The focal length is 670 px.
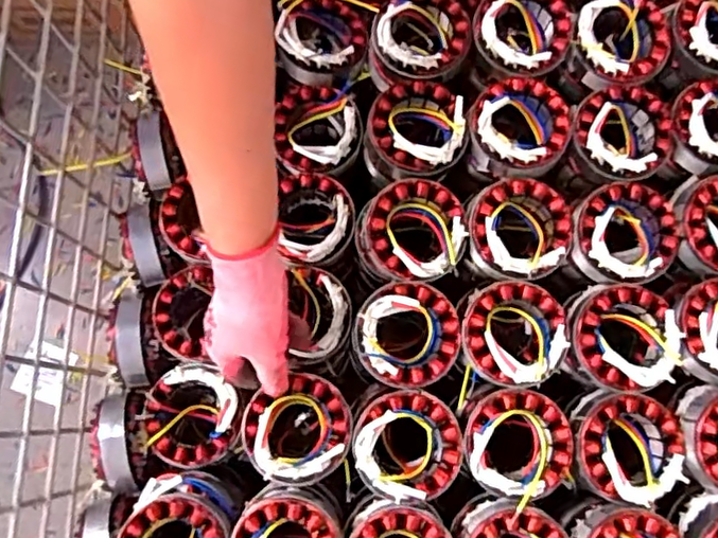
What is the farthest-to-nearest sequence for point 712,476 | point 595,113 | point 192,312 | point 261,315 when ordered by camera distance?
point 192,312 > point 595,113 > point 712,476 > point 261,315

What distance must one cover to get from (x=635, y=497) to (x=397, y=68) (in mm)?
406

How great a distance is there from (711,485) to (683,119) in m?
0.31

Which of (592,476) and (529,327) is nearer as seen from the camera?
(592,476)

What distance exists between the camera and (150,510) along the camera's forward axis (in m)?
0.53

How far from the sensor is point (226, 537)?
0.53m

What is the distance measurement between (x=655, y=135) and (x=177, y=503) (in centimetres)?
50.4

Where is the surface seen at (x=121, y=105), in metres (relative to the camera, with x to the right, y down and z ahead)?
(-0.227, -0.157, 0.649)

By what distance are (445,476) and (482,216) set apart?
0.21 meters

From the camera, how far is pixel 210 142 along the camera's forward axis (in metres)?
0.39

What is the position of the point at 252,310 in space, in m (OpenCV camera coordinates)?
(-0.073, 0.029, 0.466)

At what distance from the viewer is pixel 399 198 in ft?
1.86

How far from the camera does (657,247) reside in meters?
0.56

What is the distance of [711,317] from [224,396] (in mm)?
411

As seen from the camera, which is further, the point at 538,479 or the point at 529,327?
the point at 529,327

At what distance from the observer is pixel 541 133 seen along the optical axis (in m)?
0.60

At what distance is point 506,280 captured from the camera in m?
0.57

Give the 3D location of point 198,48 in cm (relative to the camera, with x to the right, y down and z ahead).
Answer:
(-8.2, -11.4, 34.9)

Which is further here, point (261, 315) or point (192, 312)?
point (192, 312)

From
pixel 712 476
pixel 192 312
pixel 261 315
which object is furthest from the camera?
pixel 192 312

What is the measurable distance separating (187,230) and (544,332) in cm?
32.8

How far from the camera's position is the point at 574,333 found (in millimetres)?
544

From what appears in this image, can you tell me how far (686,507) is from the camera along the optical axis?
550 mm
